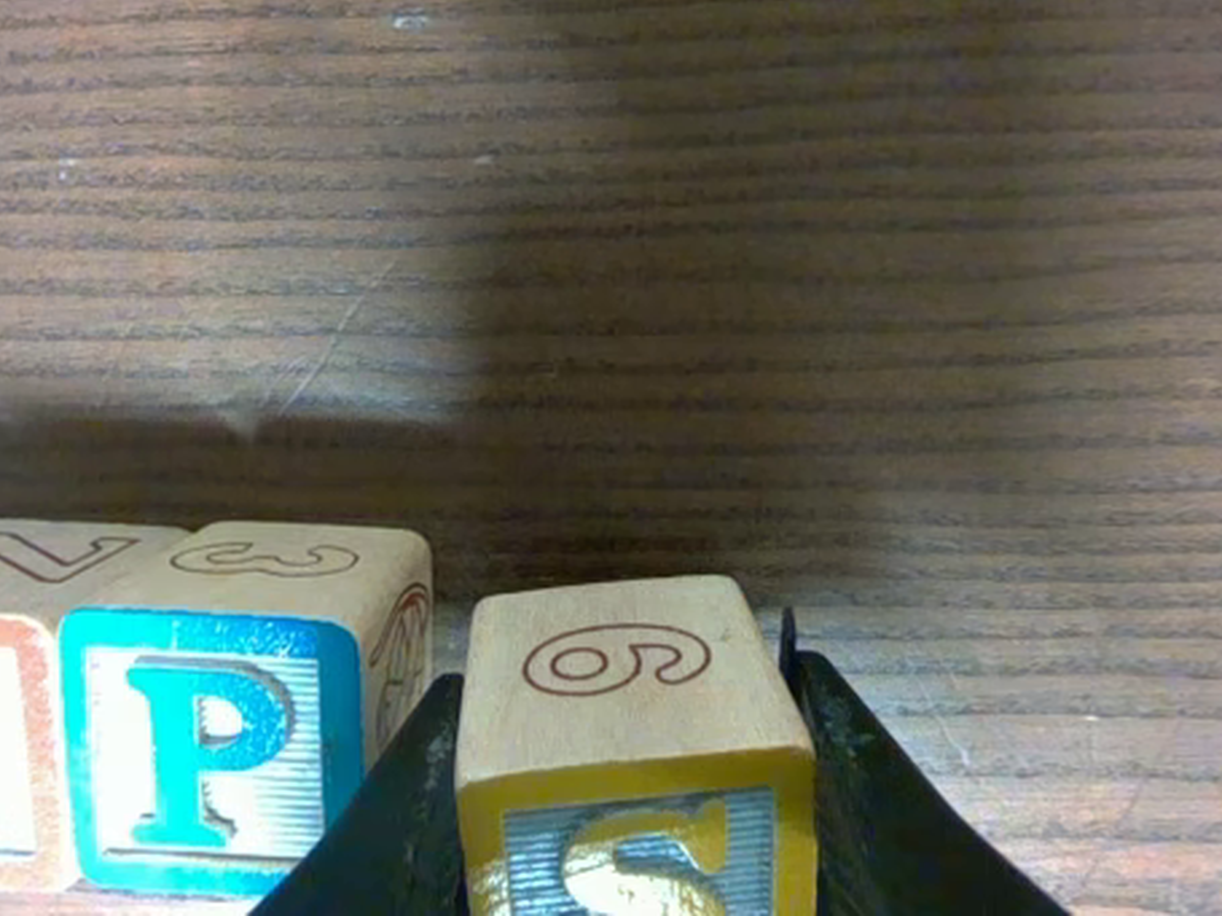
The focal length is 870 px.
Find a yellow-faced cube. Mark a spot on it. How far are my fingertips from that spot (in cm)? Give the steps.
Where the fingertips would meet: at (607, 749), depth ≈ 9.5 cm
Yellow-faced cube: at (632, 737), depth ≈ 7.5 cm
Forward = object depth - fingertip depth = 7.5 - 9.5 = -2.0 cm
Right of the fingertips ≈ 0.2 cm
Down from the fingertips ≈ -0.8 cm
Total distance = √(forward² + right² + down²) = √((-2.0)² + 0.2² + (-0.8)²) = 2.2 cm
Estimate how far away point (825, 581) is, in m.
0.111
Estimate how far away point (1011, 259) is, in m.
0.104
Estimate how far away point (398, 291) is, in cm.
10.6
